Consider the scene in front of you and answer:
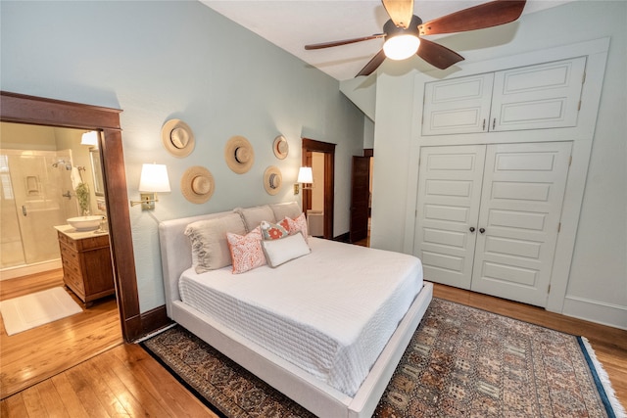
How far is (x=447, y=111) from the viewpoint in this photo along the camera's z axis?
3.17m

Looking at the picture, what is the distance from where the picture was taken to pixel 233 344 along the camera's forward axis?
1888 millimetres

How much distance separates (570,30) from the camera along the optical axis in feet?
8.13

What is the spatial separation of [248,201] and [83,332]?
6.66 feet

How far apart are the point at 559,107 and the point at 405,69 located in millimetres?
1721

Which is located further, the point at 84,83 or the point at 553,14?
the point at 553,14

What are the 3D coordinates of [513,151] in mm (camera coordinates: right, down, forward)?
(2233, -644, 2846)

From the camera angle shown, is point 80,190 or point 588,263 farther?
point 80,190

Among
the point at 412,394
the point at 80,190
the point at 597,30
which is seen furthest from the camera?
the point at 80,190

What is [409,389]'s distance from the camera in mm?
1796

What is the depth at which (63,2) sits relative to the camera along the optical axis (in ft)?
5.72

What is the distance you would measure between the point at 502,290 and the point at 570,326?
635mm

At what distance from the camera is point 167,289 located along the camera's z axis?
2451 mm

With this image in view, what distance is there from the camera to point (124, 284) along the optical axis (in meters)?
2.23

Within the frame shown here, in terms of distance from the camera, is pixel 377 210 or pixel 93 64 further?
pixel 377 210

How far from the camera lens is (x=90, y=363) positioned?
2023 millimetres

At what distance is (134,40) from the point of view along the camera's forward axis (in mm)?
2111

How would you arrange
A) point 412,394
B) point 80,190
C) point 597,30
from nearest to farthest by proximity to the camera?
point 412,394, point 597,30, point 80,190

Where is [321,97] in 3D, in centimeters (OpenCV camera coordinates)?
(14, -186, 424)

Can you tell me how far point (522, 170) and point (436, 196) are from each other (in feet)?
3.01

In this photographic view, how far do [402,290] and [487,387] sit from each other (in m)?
0.84

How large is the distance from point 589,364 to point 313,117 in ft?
13.3

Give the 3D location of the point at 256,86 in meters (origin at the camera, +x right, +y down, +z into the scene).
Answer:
(-0.71, -1.52, 3.17)
